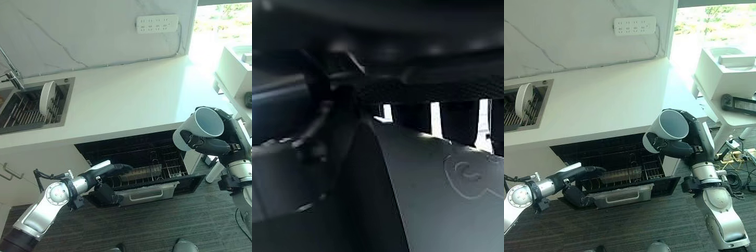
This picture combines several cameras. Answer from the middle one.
Q1. If I drew a straight line from the spot at pixel (407, 149) to the spot at pixel (399, 92), how long would it be? (in m)
A1. approx. 0.026 meters

Q2. Tell me by how much the spot at pixel (399, 92) is farther from the camera than the spot at pixel (390, 29). (in m)
A2. approx. 0.028 meters

Q3. In this picture, how far from the camera is the spot at pixel (475, 209)? (in m)
A3. approx. 0.090 meters

Q4. Is the spot at pixel (477, 156) farther from the camera than the spot at pixel (357, 105), or is it the other way around?
A4. the spot at pixel (477, 156)

Q5. how far the spot at pixel (503, 222) from the spot at pixel (357, 105)
(in m)
A5. approx. 0.056 meters

Q6. camera to the spot at pixel (407, 149) distance pls
(in m)
A6. approx. 0.100 meters

Q7. Depth estimate for the spot at pixel (503, 222), please. (in m)
A7. approx. 0.090 meters

Q8. Give me the direct distance from the spot at pixel (477, 156) to the spot at pixel (390, 29). (in m)
A8. approx. 0.064 meters

